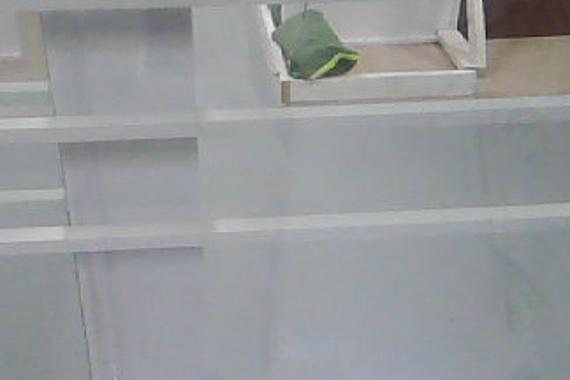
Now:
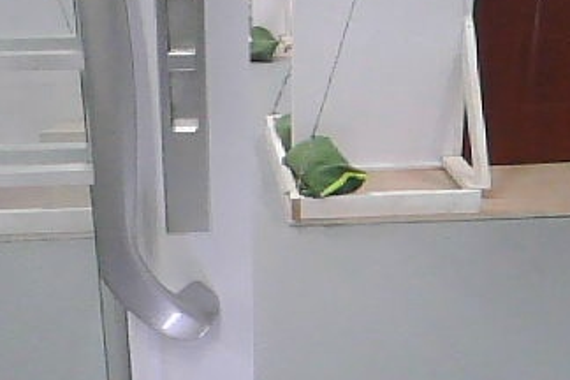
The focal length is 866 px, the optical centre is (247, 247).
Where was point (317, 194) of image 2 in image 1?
[307, 77]
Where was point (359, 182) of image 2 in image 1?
[351, 63]
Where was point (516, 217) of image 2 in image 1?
[511, 99]
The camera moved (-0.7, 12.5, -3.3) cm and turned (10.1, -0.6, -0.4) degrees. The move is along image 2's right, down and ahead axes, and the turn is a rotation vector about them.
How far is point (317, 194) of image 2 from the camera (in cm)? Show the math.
Match in image 1: (307, 77)
Lens distortion: small
Corrected for the turn = (307, 77) rotated by (-10.1, 0.6, 0.4) degrees = (316, 232)
Shift in y = 232 - 194 = 38 px
Pixels from centre = 232 - 247 = -15 px
Depth = (focal length · move down - pixels from centre · move ahead) / shift = (866 · 12.5 - (-15) · (-3.3)) / 38 = (10825 - 49.5) / 38 = 10775.5 / 38 = 283.6 cm
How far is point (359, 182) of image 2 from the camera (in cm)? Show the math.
Match in image 1: (351, 63)
Lens distortion: small
Corrected for the turn = (351, 63) rotated by (-10.1, 0.6, 0.4) degrees = (359, 219)
Shift in y = 219 - 182 = 37 px
Pixels from centre = 219 - 247 = -28 px
Depth = (focal length · move down - pixels from centre · move ahead) / shift = (866 · 12.5 - (-28) · (-3.3)) / 37 = (10825 - 92.4) / 37 = 10732.6 / 37 = 290.1 cm
